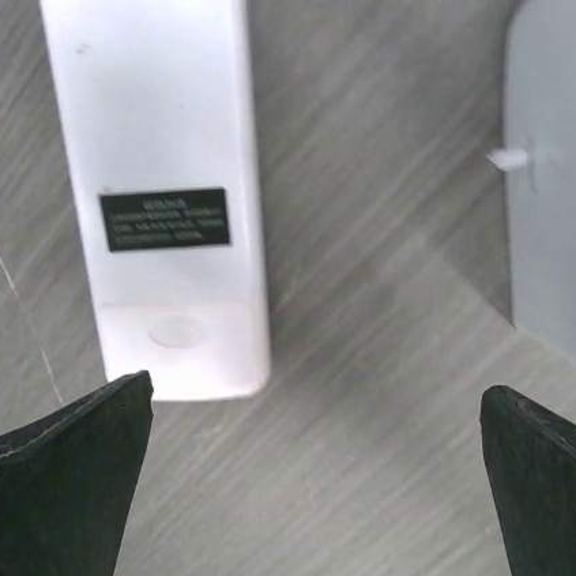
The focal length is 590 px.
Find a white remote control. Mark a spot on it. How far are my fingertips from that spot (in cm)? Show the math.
Where the fingertips would meet: pixel (312, 395), depth ~ 14.9 cm
White remote control: pixel (150, 55), depth ~ 15.9 cm
Ahead = object depth - fingertip depth = 15.9 - 14.9 = 1.0 cm
Right of the fingertips ~ -4.4 cm
Down from the fingertips ~ -9.1 cm
Distance = sqrt(ahead**2 + right**2 + down**2) = sqrt(1.0**2 + (-4.4)**2 + (-9.1)**2) = 10.2 cm
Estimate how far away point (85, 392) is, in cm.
21.3
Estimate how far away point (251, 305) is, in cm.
18.5
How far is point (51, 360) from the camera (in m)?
0.209
